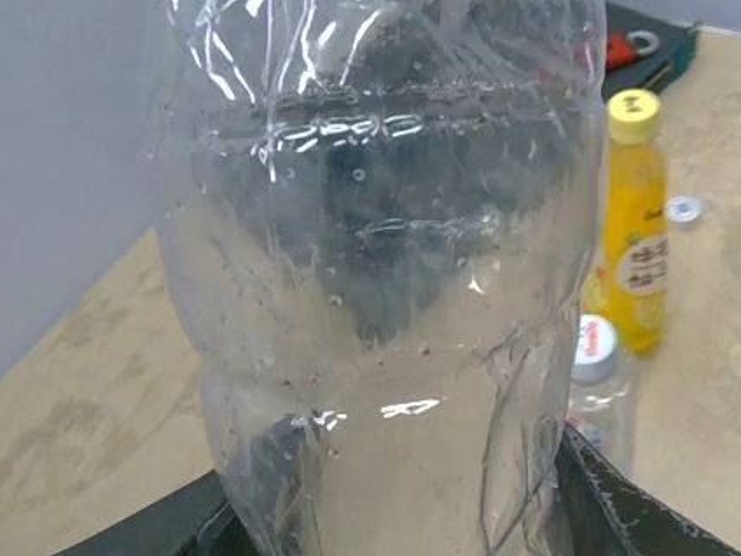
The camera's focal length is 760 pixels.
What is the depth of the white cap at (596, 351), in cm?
39.7
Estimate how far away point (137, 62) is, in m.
0.707
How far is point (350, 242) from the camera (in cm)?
9.0
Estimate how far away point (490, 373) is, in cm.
10.0
